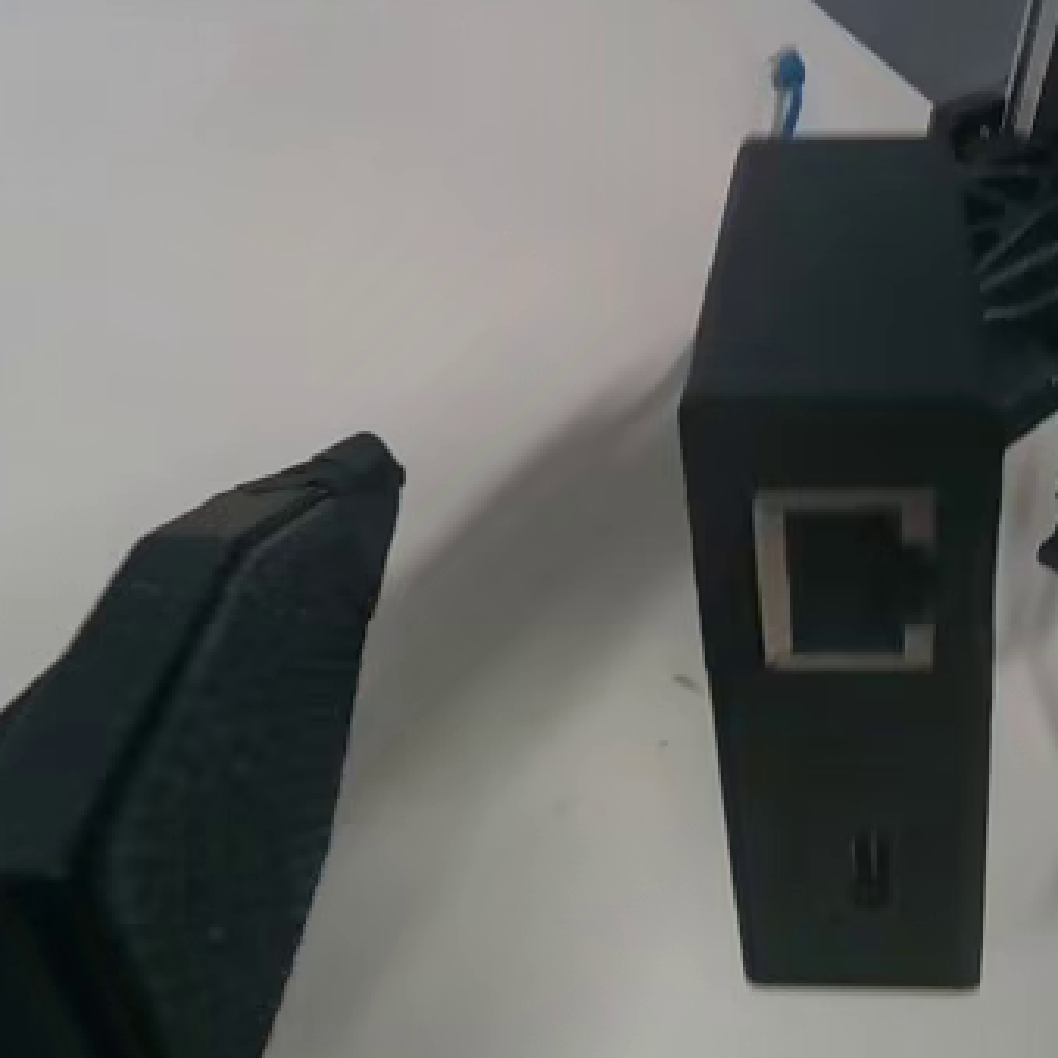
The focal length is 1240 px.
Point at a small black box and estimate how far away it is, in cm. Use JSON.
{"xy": [841, 422], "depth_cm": 8.7}
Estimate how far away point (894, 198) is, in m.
0.121
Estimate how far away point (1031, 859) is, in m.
0.274
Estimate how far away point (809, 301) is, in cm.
10.2
